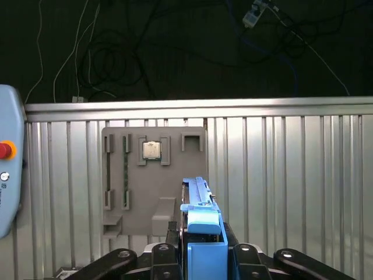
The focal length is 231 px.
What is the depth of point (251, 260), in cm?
9.9
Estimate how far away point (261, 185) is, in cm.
47.1
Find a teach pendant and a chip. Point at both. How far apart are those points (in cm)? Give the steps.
Teach pendant: pixel (9, 169), depth: about 43.3 cm
Chip: pixel (153, 150), depth: about 44.8 cm
Offset in the image plane: about 27.3 cm
Depth offset = 44.8 - 43.3 = 1.5 cm
Straight-line distance = sqrt(offset in the image plane^2 + depth offset^2) = sqrt(27.3^2 + 1.5^2) = 27.3 cm
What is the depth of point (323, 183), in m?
0.472
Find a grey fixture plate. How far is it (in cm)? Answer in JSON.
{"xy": [175, 184], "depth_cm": 46.1}
